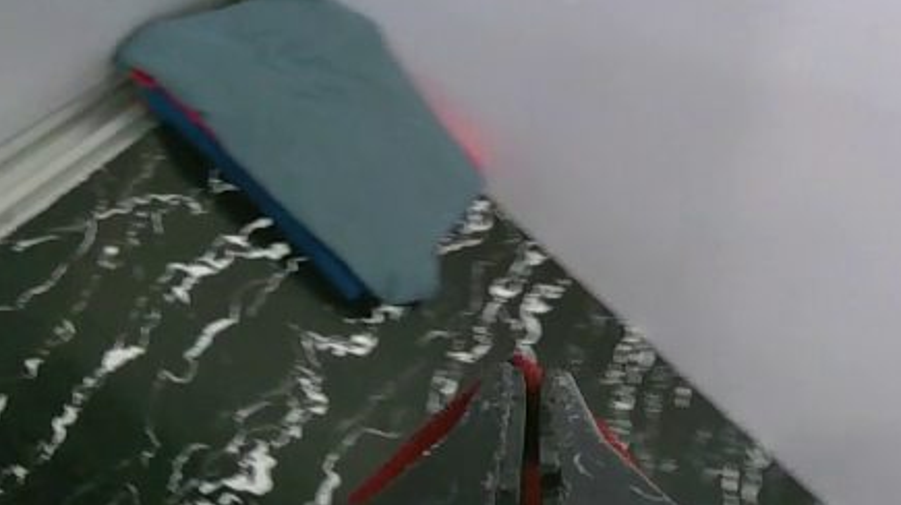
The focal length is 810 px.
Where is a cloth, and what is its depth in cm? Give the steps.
Position in the image: (291, 75)
Edge pixels: (213, 12), (451, 228)
Span in pixels = sqrt((451 - 213)^2 + (228 - 12)^2) = 321 px
Actual span: about 28.6 cm
Depth = focal length * actual span / span in pixels = 810 * 28.6 / 321 = 72.2 cm
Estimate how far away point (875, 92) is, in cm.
67.8
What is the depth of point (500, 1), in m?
0.74
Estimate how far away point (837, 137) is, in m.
0.71
